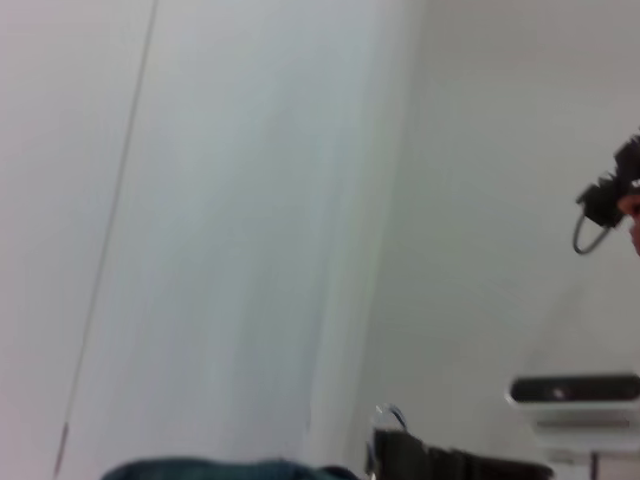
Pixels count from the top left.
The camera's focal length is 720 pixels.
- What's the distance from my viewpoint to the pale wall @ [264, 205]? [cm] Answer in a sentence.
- The pale wall @ [264, 205] sits about 95.0 cm away.
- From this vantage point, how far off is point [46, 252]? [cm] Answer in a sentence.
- Point [46, 252] sits about 56.8 cm away.
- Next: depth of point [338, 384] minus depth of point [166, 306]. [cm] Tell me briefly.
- 67.2 cm farther.
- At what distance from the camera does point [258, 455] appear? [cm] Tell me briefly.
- Maybe 106.7 cm.
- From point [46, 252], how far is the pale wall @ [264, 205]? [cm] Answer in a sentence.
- The distance is about 41.1 cm.
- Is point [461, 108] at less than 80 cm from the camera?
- no
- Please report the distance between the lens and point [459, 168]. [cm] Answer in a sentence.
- The depth is 159.8 cm.
